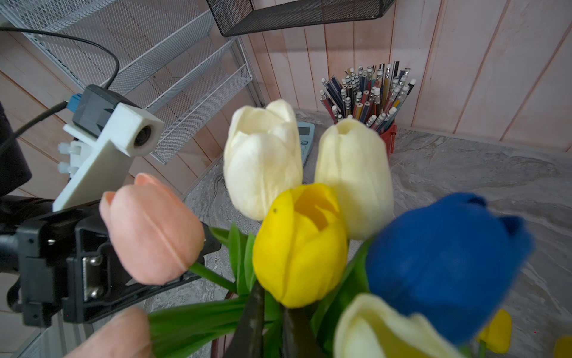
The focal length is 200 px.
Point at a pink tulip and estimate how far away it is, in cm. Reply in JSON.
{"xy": [155, 230], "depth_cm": 8.5}
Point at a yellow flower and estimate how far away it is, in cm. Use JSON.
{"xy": [495, 334], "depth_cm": 22.1}
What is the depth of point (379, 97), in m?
0.27
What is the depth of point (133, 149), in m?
0.15
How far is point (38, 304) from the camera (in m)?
0.12
